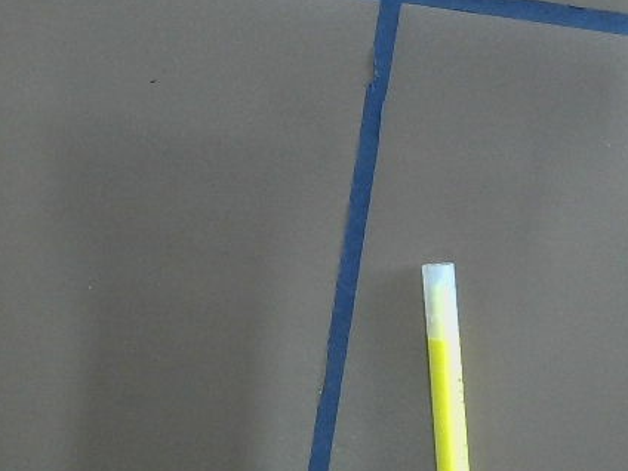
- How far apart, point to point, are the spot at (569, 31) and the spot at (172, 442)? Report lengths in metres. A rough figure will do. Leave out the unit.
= 0.28
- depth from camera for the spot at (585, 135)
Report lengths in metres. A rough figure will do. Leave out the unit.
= 0.33
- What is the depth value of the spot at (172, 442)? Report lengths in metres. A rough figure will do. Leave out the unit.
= 0.35
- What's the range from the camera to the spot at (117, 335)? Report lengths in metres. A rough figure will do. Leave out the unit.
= 0.35
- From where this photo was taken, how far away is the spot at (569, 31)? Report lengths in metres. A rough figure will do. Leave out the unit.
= 0.32
